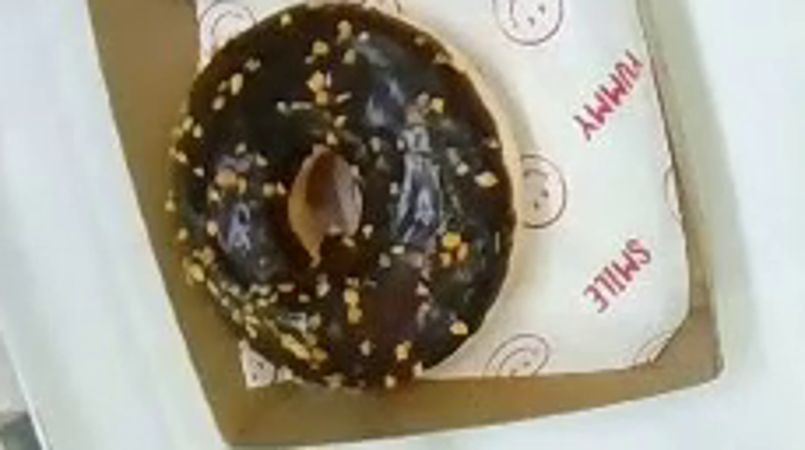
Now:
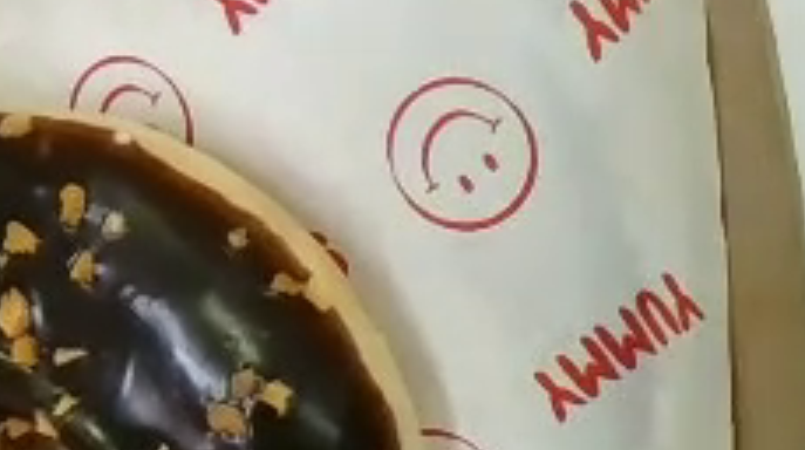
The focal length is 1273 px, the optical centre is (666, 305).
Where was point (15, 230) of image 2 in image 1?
[318, 44]
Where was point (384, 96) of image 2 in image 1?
out of view
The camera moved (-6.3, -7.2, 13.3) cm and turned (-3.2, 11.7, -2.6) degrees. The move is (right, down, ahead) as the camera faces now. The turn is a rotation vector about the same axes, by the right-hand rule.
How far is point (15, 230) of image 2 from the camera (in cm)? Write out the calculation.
Match in image 1: (318, 44)
Lens distortion: too large to triangulate
Depth ≈ 12.4 cm
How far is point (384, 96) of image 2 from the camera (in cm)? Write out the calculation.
Match in image 1: out of view, so can't triangulate
Depth ≈ 13.9 cm
